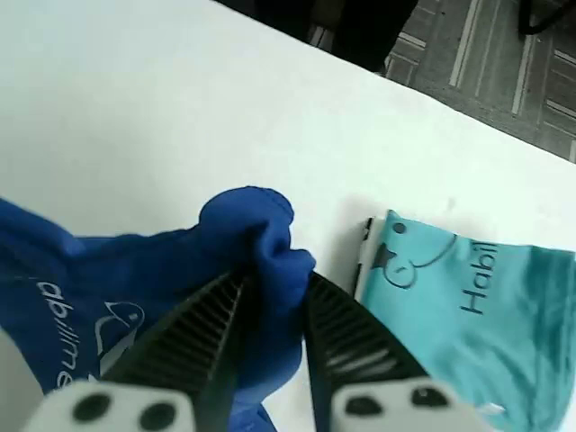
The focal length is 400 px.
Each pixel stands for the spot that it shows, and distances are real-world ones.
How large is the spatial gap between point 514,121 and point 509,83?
142mm

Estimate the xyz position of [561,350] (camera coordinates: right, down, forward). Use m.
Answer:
(0.193, 0.098, 0.297)

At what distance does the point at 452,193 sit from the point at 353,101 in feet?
0.437

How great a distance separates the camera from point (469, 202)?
1.307 ft

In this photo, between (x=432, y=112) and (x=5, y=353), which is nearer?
(x=5, y=353)

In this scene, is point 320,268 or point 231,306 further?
point 320,268

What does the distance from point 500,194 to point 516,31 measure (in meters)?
1.334

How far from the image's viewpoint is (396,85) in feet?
1.381

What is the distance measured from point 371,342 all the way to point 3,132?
36.8 centimetres

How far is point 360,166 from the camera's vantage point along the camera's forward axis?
38.7cm

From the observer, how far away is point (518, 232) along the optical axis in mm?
399

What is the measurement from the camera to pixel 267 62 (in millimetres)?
400

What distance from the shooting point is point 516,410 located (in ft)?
0.960

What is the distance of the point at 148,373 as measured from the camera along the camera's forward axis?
83 millimetres

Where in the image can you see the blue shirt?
(260,244)

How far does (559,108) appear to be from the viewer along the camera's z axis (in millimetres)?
1376

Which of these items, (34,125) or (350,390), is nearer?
(350,390)

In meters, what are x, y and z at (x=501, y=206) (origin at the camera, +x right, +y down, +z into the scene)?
(0.203, -0.010, 0.404)

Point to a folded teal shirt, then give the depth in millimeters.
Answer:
[458,305], 313 millimeters
